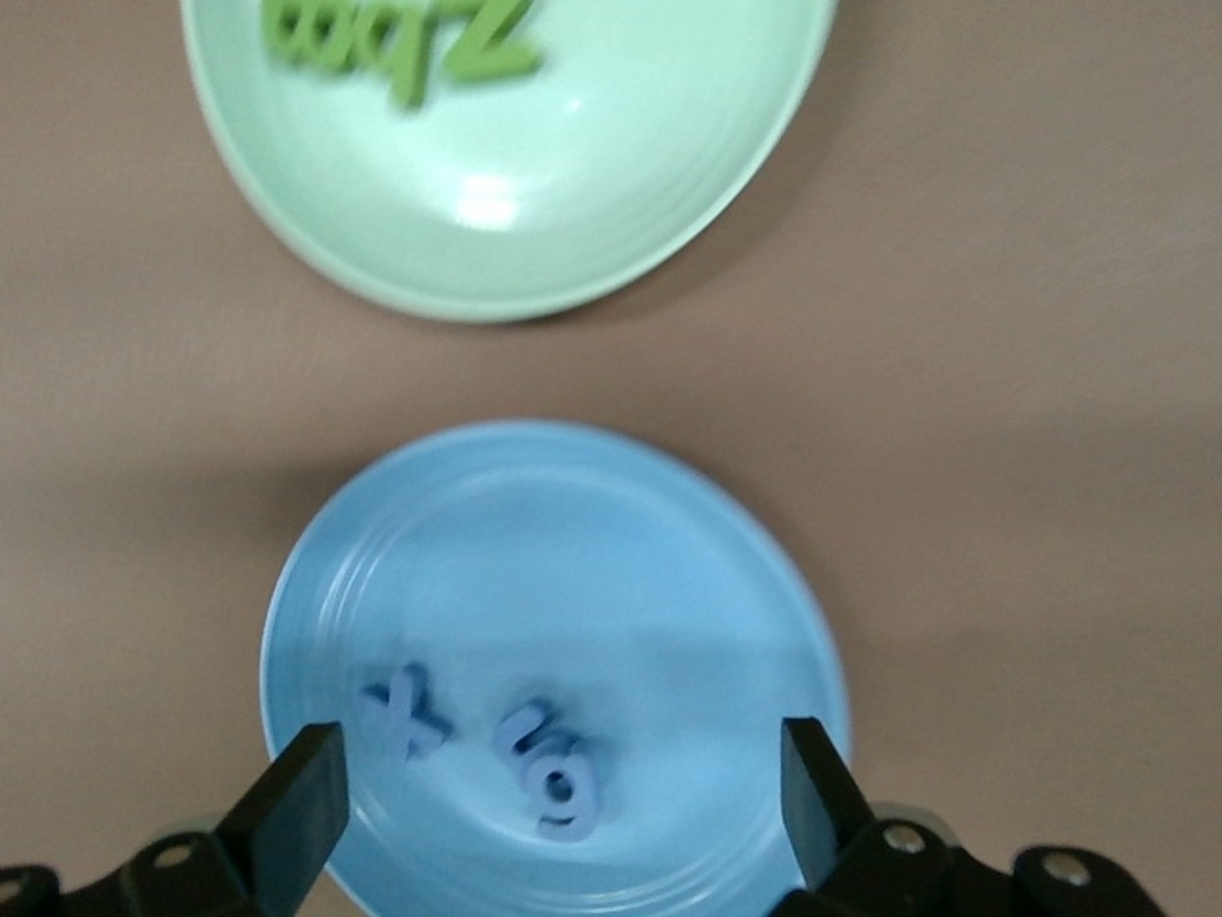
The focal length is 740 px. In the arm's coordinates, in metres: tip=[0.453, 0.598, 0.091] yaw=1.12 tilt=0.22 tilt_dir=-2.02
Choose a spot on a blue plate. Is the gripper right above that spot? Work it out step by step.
Blue plate: pixel (573, 554)
Where the gripper would land: (639, 607)
Gap right in the image ≈ -0.022 m
Gap up in the image ≈ 0.018 m
Image right, in the arm's axes = (cos(yaw), sin(yaw)) = (cos(1.12), sin(1.12)) = (0.436, 0.900)
Image up, in the arm's axes = (-sin(yaw), cos(yaw)) = (-0.900, 0.436)
Move = gap right × image right + gap up × image up = -0.022 × (0.436, 0.900) + 0.018 × (-0.900, 0.436) = (-0.026, -0.012) m
Target = tip + move = (0.453, 0.598) + (-0.026, -0.012) = (0.427, 0.586) m
Distance to move = √((-0.026)² + (-0.012)²) = 0.029 m
Lined up (within 0.02 m)? 0.029 ≥ 0.02, so no
